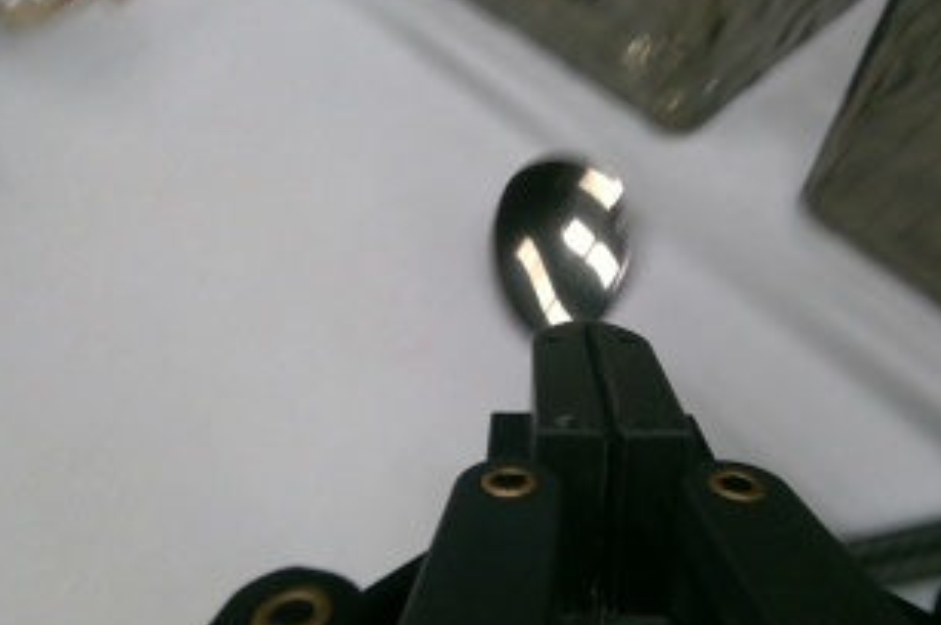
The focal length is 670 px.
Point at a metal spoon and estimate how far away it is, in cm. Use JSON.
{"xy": [565, 255], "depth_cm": 17.3}
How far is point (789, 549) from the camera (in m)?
0.06
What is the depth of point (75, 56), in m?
0.25
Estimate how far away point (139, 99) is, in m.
0.24
